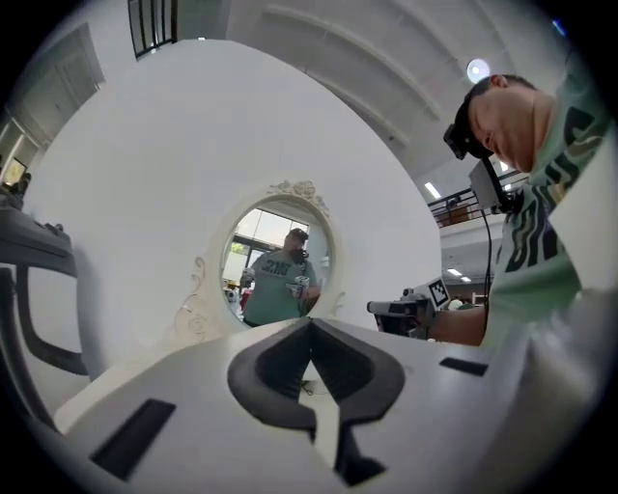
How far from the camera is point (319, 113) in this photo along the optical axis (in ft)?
2.80

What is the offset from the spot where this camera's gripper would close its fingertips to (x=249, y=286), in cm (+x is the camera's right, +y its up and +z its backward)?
(-23.6, -9.7, -42.9)

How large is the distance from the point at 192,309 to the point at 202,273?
13.4 cm

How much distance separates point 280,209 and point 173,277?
1.662 ft

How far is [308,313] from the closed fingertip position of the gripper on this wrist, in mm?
557

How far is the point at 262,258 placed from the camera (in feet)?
1.90

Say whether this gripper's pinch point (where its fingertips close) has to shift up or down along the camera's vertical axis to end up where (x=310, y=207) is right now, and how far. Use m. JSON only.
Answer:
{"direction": "up", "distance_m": 0.239}

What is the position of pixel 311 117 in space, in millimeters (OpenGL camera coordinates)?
(23, 903, -810)

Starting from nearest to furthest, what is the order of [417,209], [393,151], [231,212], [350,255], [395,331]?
[395,331], [231,212], [350,255], [417,209], [393,151]

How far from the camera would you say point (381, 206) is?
0.93 m

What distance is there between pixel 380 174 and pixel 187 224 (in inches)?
49.69

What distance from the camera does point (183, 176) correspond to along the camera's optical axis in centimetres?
47.2

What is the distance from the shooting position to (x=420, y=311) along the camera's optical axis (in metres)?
0.26

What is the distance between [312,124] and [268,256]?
35.15 inches

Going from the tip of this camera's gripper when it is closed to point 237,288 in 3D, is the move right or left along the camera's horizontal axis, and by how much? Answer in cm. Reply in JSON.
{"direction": "left", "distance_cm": 27.7}

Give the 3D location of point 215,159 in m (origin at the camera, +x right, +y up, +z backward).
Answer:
(-0.414, 0.397, -0.534)

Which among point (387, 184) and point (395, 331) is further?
point (387, 184)

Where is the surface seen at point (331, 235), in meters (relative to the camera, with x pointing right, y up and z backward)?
(0.113, 0.056, -0.691)

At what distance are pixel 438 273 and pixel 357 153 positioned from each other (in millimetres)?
1487

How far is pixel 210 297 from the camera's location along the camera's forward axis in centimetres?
44.6

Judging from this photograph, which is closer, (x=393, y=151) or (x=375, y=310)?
(x=375, y=310)

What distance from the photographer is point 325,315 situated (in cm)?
62.2

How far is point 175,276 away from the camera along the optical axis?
1.360ft

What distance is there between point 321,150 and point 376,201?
0.49m

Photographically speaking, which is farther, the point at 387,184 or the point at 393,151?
the point at 393,151

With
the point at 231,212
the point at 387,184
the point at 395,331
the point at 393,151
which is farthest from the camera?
the point at 393,151

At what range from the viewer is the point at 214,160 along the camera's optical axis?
53.2 cm
